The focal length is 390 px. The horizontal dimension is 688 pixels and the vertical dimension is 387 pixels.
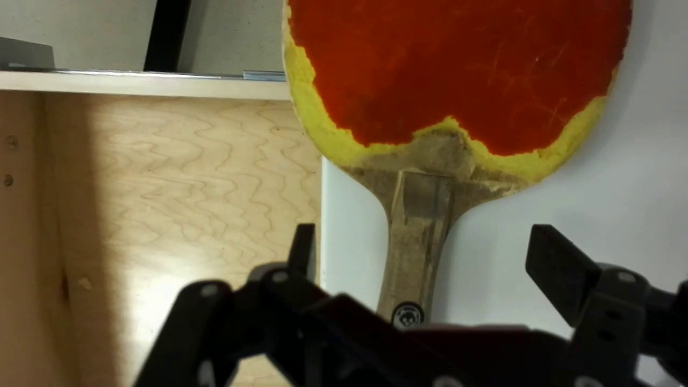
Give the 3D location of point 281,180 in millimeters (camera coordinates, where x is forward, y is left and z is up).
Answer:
(366, 61, 13)

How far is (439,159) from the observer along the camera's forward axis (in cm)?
17.8

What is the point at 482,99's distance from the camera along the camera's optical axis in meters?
0.173

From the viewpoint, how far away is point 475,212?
0.691 ft

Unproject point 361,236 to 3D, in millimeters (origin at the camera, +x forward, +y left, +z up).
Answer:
(199, -7, -21)

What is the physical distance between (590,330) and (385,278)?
0.107 metres

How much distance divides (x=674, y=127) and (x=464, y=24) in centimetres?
12.9

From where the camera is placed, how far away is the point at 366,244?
0.655 feet

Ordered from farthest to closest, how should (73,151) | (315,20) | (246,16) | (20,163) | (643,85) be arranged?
(246,16) > (73,151) > (20,163) > (643,85) > (315,20)

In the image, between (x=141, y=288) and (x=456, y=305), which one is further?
(x=141, y=288)

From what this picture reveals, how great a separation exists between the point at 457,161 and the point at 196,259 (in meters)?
0.300

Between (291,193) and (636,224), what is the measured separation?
0.855ft

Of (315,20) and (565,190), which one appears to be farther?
(565,190)

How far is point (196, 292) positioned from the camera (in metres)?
0.105

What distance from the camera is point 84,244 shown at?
1.267 ft

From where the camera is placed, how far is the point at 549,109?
174 mm

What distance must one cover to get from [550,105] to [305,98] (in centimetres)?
10.8

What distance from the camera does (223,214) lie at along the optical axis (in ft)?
1.237

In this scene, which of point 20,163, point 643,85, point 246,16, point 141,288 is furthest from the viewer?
point 246,16

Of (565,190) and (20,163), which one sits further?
(20,163)

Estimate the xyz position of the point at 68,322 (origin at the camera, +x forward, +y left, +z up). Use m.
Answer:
(0.401, 0.283, -0.130)

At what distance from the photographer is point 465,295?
218 mm

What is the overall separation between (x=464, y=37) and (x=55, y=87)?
29.5cm
